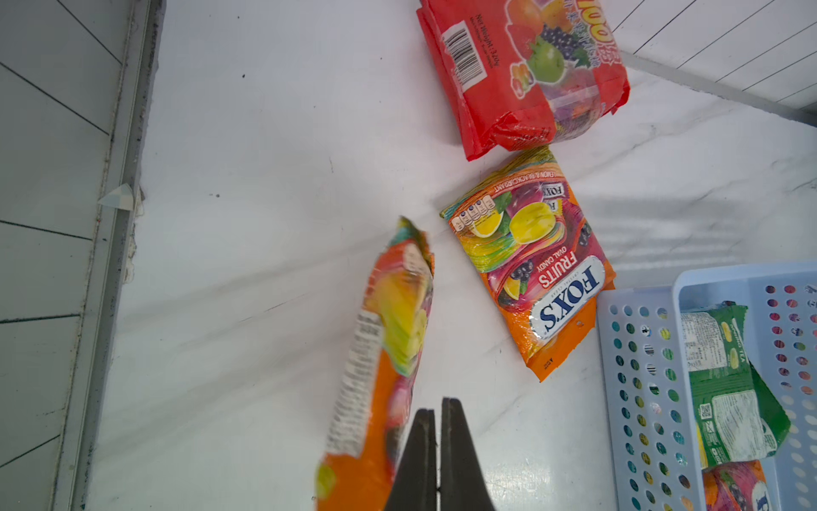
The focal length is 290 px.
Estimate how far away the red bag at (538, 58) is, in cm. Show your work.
Physical size ≈ 14.7 cm
Opposite edges: (442, 81), (614, 41)
Apparent size = √((614 - 442)² + (81 - 41)²) = 177 px
Depth = focal length × physical size / apparent size = 290 × 14.7 / 177 = 24.1 cm
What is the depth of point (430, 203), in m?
0.254
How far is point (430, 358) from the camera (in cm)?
24.1
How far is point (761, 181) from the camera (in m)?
0.390
